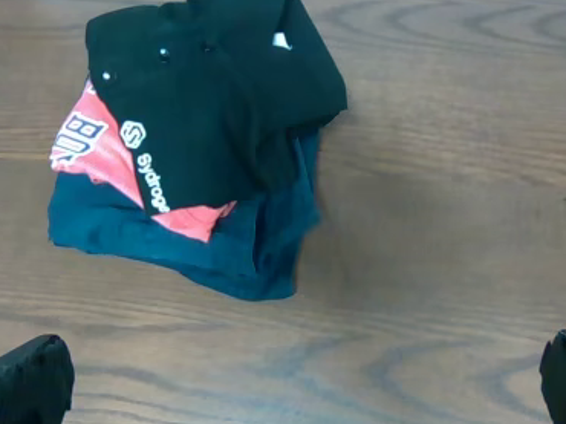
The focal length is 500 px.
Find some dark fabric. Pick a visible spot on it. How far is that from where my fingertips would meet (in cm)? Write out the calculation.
Where the fingertips would meet: pixel (302, 358), depth ≈ 9.5 cm
Dark fabric: pixel (221, 95), depth ≈ 43.2 cm
Ahead = object depth - fingertip depth = 43.2 - 9.5 = 33.7 cm
Right of the fingertips ≈ -7.5 cm
Down from the fingertips ≈ -10.9 cm
Straight-line distance = √(ahead² + right² + down²) = √(33.7² + (-7.5)² + (-10.9)²) = 36.2 cm
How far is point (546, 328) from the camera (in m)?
0.50
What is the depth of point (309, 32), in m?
0.51
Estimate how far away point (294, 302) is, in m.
0.52
